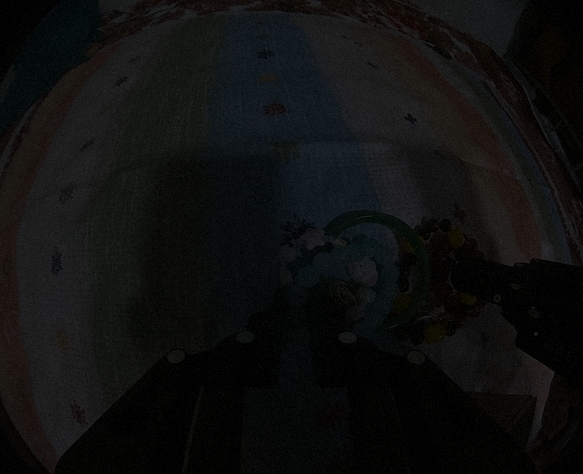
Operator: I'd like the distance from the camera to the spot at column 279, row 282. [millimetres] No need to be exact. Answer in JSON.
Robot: {"estimate_mm": 124}
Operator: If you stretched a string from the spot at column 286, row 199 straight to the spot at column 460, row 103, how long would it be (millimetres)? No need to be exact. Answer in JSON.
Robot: {"estimate_mm": 366}
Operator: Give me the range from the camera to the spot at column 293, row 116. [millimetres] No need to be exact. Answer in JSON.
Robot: {"estimate_mm": 165}
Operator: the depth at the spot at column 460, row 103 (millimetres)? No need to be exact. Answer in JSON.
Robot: {"estimate_mm": 246}
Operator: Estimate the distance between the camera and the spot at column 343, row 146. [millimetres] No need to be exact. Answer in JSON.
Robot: {"estimate_mm": 156}
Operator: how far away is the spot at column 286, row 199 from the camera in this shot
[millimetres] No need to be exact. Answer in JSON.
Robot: {"estimate_mm": 139}
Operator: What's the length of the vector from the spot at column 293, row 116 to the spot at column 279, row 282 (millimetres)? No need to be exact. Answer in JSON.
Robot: {"estimate_mm": 131}
